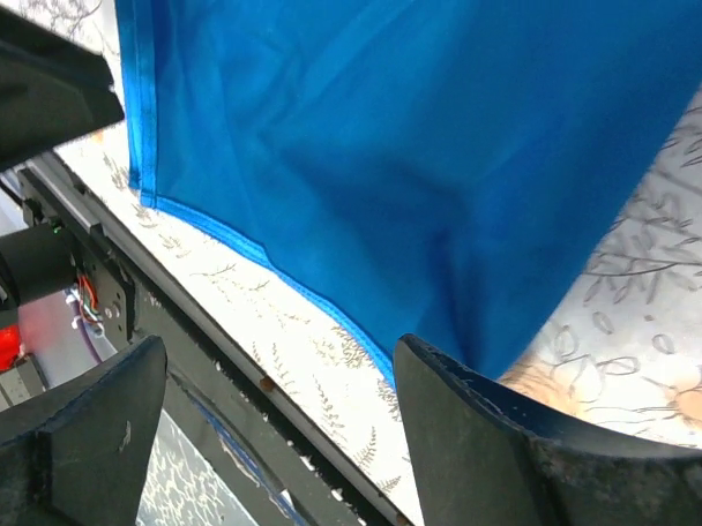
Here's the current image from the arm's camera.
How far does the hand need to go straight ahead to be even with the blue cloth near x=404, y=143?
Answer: 6.4 cm.
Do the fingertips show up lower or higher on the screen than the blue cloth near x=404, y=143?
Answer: Lower.
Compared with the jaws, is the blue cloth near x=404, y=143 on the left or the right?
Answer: Right.
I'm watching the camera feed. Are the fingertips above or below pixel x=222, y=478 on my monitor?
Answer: Above.
